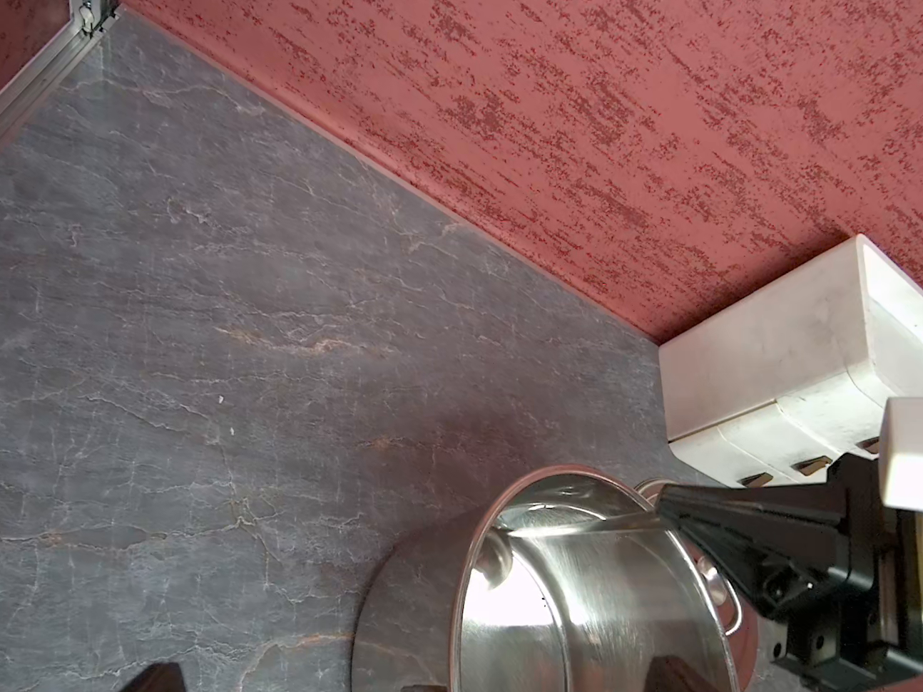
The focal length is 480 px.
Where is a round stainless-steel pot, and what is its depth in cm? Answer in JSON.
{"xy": [522, 611], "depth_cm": 49.3}
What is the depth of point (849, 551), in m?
0.219
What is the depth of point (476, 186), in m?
0.668
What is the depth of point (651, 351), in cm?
79.5
